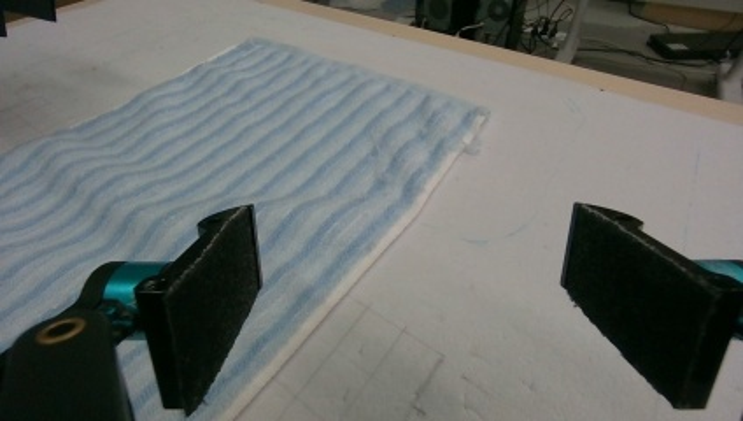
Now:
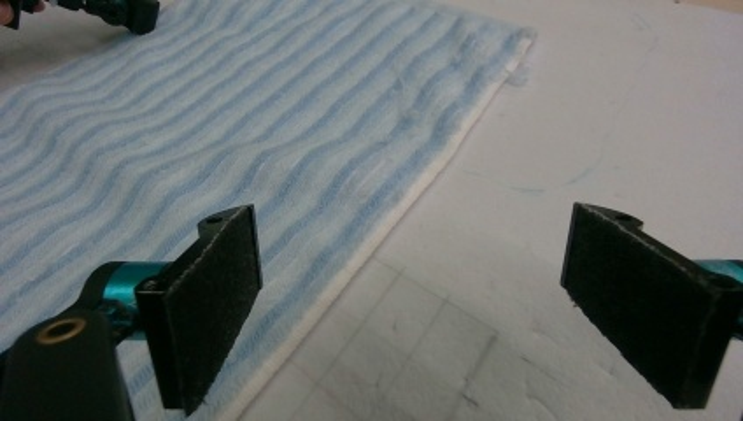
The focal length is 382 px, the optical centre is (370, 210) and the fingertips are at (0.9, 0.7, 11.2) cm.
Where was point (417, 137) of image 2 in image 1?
[389, 196]
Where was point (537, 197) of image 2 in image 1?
[481, 247]
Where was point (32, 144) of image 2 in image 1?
[54, 191]
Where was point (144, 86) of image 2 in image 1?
[155, 144]
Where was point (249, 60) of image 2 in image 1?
[249, 125]
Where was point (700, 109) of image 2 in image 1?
[614, 178]
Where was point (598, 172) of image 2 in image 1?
[531, 228]
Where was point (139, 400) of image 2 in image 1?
[143, 412]
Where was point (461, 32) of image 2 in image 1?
[428, 108]
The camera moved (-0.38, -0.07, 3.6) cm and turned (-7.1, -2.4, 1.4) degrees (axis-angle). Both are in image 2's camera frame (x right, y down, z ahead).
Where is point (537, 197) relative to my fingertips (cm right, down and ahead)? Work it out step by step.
Match in image 1: (481, 247)
Lens distortion: small
With the camera's turn undone = (481, 247) rotated by (7.1, 2.4, -1.4) degrees = (498, 197)
Disparity in x = 498 − 537 = -39 px
Pixels from centre = 498 − 370 = 128 px
Depth = (focal length × move right − pixels from centre × move ahead) / disparity = (382 × (-0.38) − 128 × 3.6) / (-39) = (-145.16 − 460.8) / (-39) = -605.96 / (-39) = 15.5 cm
Right of the camera = (x − centre x) × depth / focal length = (537 − 370) × 15.5 / 382 = 6.8 cm
Down from the camera = (y − centre y) × depth / focal length = (197 − 210) × 15.5 / 382 = -0.5 cm
From the fingertips = (right, down, depth) − fingertips = (6.8, -0.5, 15.5) − (0.9, 0.7, 11.2) = (5.9, -1.2, 4.3) cm
Would the fingertips close on that exact spot? no
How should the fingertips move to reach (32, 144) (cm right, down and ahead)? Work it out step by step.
Match in image 1: (54, 191)
Lens distortion: small
With the camera's turn undone = (54, 191) rotated by (7.1, 2.4, -1.4) degrees = (75, 152)
Disparity in x = 75 − 32 = 43 px
Pixels from centre = 75 − 370 = -295 px
Depth = (focal length × move right − pixels from centre × move ahead) / disparity = (382 × (-0.38) − (-295) × 3.6) / 43 = (-145.16 − (-1062)) / 43 = 916.84 / 43 = 21.3 cm
Right of the camera ≈ -19.1 cm
Down from the camera ≈ -3.7 cm
From the fingertips = (right, down, depth) − fingertips = (-19.1, -3.7, 21.3) − (0.9, 0.7, 11.2) = (-20.0, -4.4, 10.1) cm
Would the fingertips close on that exact spot? no
